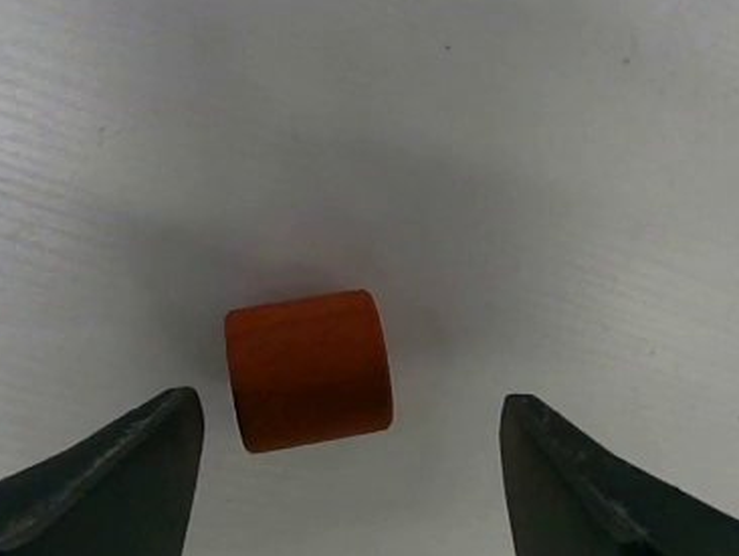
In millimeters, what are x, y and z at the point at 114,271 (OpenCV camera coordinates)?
(-51, -1, 158)

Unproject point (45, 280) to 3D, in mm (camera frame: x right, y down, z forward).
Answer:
(-64, 0, 156)

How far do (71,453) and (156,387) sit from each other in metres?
0.063

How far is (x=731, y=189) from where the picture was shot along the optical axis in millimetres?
174

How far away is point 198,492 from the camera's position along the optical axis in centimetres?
18.2

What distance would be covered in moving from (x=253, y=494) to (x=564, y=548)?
0.331 feet

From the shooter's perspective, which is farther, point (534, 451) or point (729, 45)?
point (729, 45)

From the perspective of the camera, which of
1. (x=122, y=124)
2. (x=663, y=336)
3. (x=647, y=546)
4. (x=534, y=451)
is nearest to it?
(x=647, y=546)

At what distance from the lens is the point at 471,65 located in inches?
6.07

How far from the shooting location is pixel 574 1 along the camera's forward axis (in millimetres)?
153

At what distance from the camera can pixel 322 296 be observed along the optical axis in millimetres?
158

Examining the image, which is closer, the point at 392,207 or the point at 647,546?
the point at 647,546

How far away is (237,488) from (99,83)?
0.309 feet

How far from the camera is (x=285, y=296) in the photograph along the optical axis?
16.6cm

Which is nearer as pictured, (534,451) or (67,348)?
(534,451)

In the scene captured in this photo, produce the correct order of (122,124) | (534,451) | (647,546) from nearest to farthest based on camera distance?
1. (647,546)
2. (534,451)
3. (122,124)

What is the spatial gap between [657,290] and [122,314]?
0.390ft

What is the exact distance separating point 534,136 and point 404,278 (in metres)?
0.039

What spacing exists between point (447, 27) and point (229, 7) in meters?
0.040

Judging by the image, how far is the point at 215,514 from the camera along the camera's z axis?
0.606 feet

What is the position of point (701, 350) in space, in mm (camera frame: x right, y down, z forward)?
(81, 18, 190)

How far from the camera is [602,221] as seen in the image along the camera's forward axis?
0.172m

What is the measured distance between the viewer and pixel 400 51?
151 mm
